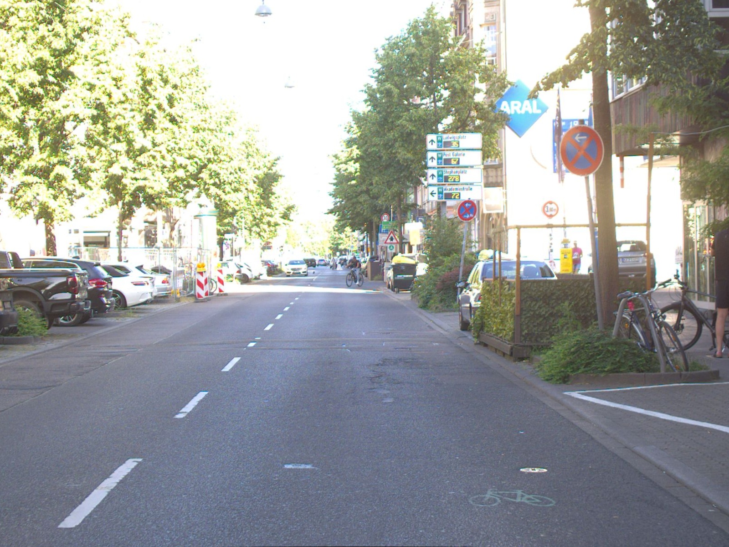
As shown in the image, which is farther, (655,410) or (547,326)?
(547,326)

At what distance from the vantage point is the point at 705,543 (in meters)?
8.45

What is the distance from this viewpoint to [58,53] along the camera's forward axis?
29051 mm

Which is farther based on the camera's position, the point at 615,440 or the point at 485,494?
the point at 615,440

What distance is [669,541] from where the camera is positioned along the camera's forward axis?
8425 mm

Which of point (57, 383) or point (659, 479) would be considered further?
point (57, 383)

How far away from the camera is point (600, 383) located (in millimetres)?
17582

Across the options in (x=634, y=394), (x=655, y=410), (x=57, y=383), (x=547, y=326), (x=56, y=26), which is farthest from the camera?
(x=56, y=26)

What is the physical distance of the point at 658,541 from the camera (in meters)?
8.47

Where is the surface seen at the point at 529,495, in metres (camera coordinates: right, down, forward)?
(1.06, 1.41, 10.00)

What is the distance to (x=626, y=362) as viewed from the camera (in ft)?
57.6

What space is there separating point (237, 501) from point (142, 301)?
3626 cm

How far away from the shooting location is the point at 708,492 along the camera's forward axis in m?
10.1

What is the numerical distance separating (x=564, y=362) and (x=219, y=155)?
49744 millimetres

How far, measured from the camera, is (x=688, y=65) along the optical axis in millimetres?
16549

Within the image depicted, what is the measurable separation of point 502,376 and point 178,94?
21012mm

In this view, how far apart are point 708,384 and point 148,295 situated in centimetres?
3030

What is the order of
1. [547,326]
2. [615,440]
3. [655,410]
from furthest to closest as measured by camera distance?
[547,326], [655,410], [615,440]

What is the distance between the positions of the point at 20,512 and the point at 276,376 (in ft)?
34.7

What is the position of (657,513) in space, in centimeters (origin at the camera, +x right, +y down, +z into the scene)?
(175, 142, 932)

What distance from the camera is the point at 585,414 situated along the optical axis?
49.9 ft

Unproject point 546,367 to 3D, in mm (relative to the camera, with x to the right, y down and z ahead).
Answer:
(2445, 1247, 20974)

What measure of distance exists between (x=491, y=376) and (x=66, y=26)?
1310 cm
